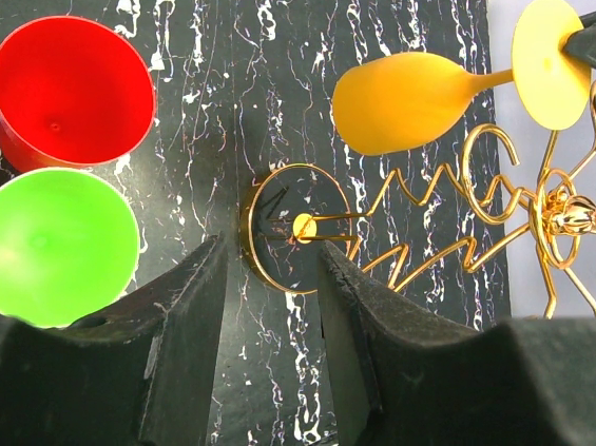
1. If this photo were printed on thin paper, held up to a light and viewed from the back, on which side would the green cup located at (x=54, y=246) be: left or right?
right
2. Scanning the photo bottom row first and moving up, which gets encountered later, the green cup located at (x=54, y=246) or the red cup located at (x=75, y=97)?
the red cup
3. Cutting a taut straight cable from the camera to each object, which object, the red cup located at (x=75, y=97) or the disc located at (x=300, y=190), gets the longer cable?
the disc
4. If you faced the camera, which of your ears, left or right, would be farther from the red cup located at (x=75, y=97)?
left
5. Switching this landscape shot to portrait by rotating it 90 degrees to the right, is the disc below or above the red cup located at (x=75, y=97)?
below
6. Sorting the disc and the green cup located at (x=54, y=246) by pixel x in descending order, which comes first, the disc or the green cup located at (x=54, y=246)?
the disc
